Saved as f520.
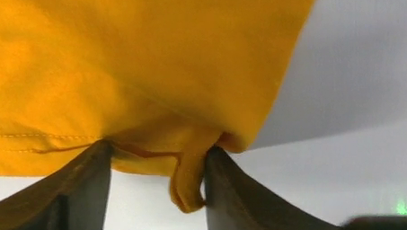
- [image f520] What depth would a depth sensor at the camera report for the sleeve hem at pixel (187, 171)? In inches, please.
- Around 5.8 inches.
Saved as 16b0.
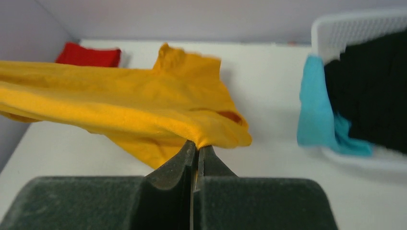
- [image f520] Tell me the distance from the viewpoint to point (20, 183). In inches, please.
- Around 6.4 inches.
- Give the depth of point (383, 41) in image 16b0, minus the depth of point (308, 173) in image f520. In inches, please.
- 11.4 inches.
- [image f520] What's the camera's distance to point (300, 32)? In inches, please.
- Around 4.7 inches.
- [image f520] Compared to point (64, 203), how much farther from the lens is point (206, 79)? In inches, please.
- Around 1.6 inches.
